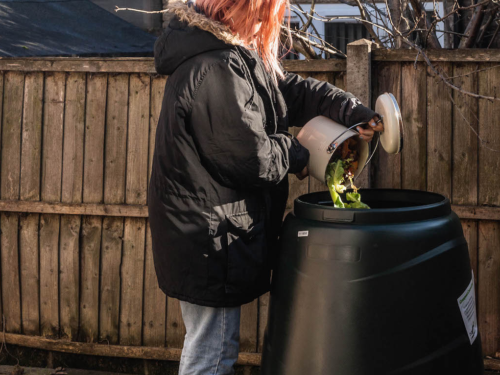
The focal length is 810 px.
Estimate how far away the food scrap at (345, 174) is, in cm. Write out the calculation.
Edge pixels: (347, 138), (358, 208)
True size ≈ 27.6 cm
Size in pixels = √((358 - 347)² + (208 - 138)²) = 71 px
Distance = focal length × true size / size in pixels = 810 × 27.6 / 71 = 314.9 cm
